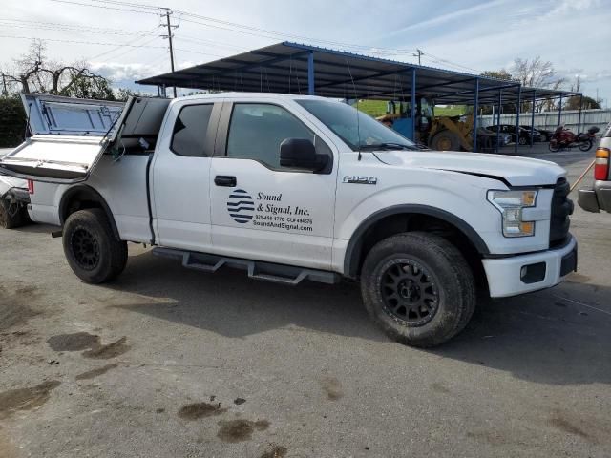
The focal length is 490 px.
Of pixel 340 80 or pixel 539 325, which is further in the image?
pixel 340 80

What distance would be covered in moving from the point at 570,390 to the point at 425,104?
25.2 metres

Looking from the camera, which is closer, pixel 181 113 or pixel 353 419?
pixel 353 419

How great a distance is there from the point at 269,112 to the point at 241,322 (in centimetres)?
187

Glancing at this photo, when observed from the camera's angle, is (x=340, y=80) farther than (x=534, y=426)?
Yes

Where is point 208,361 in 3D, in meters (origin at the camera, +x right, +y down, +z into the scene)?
(-0.71, 0.97, 3.62)

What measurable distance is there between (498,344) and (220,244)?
8.17 ft

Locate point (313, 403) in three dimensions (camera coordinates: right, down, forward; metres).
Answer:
(0.05, 1.07, 3.03)

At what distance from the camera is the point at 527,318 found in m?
4.28

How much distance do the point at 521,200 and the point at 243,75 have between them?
14514 mm

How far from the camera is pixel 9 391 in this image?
3256mm

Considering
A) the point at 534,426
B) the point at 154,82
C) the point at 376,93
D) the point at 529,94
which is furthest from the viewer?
the point at 529,94

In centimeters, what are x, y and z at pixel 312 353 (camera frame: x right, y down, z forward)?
(5, 94, 373)

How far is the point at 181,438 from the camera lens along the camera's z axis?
2707mm

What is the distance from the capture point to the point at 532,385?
3.19 meters

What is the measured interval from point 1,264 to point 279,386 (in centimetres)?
502

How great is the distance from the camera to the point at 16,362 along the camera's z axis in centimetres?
369

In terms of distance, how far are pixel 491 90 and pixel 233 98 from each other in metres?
25.2

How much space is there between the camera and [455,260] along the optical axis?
3531 millimetres

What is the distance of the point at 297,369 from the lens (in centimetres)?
347

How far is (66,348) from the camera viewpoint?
390cm

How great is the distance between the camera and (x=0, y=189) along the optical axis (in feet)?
28.2

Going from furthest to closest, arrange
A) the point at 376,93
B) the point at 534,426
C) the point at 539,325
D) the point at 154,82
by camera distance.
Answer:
the point at 376,93, the point at 154,82, the point at 539,325, the point at 534,426
